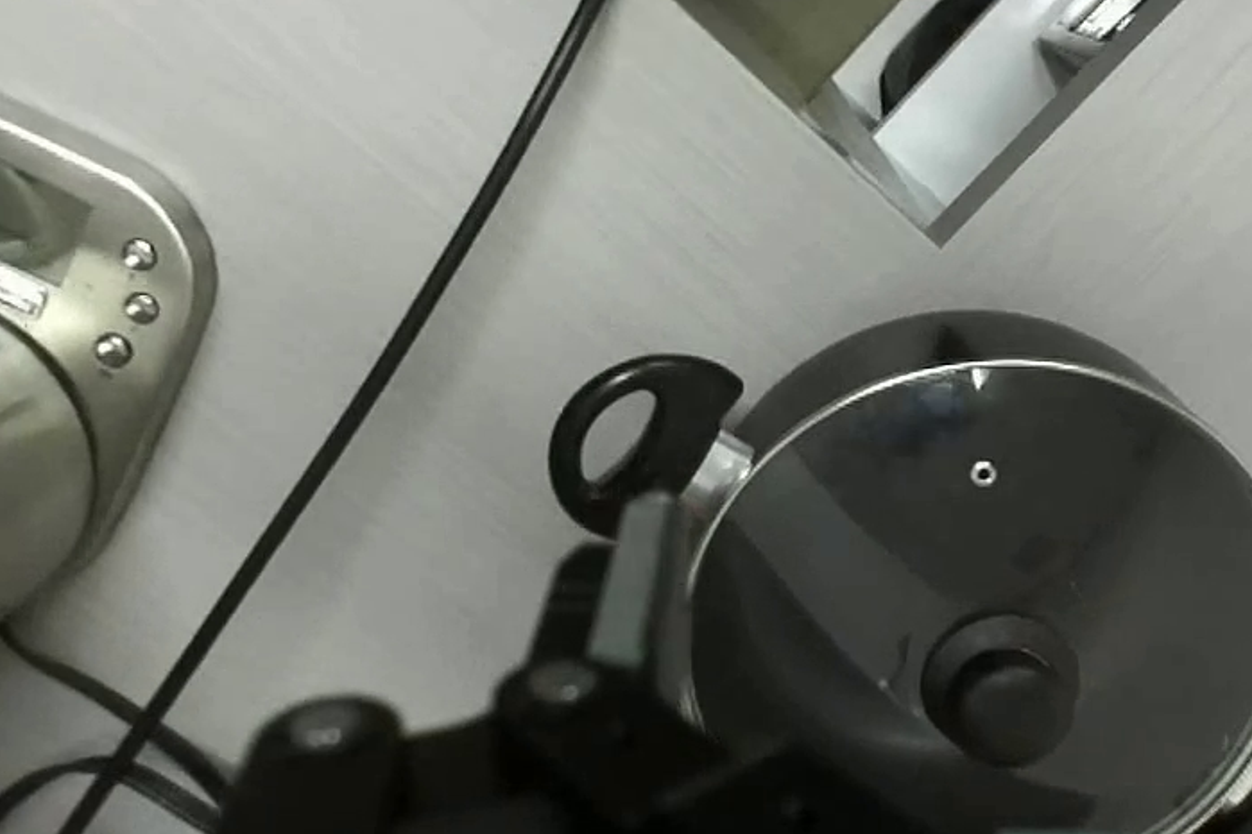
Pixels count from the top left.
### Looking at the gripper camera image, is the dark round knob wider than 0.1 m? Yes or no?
no

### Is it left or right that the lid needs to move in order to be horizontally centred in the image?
left

